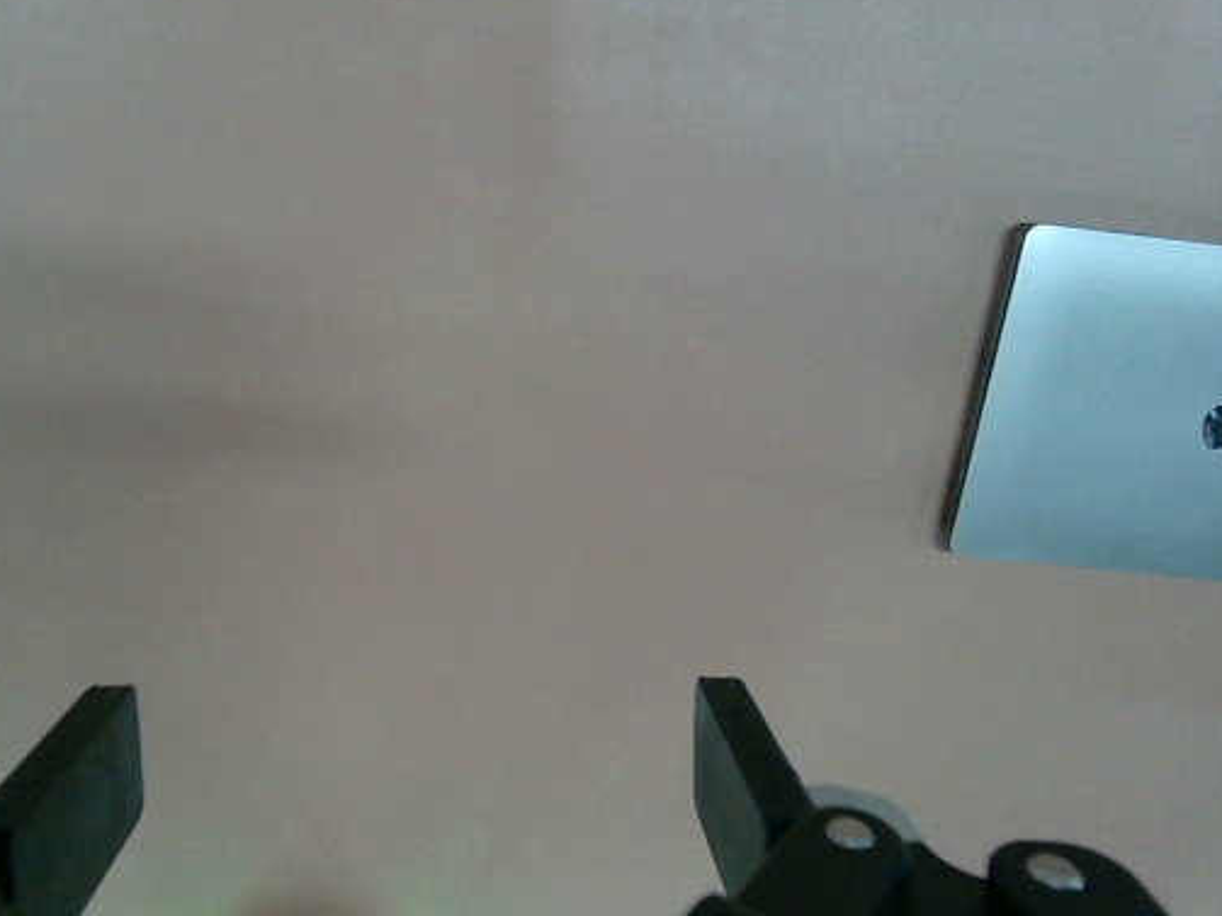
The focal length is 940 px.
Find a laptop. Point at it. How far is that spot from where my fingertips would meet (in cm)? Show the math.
Where the fingertips would meet: pixel (422, 699), depth ≈ 16.4 cm
Laptop: pixel (1109, 453), depth ≈ 57.6 cm
Forward = object depth - fingertip depth = 57.6 - 16.4 = 41.2 cm
Right of the fingertips ≈ 39.8 cm
Down from the fingertips ≈ 0.5 cm
Distance = sqrt(forward^2 + right^2 + down^2) = sqrt(41.2^2 + 39.8^2 + 0.5^2) = 57.3 cm
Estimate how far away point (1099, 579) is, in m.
0.603
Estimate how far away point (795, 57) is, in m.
0.526
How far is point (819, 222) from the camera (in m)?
0.547
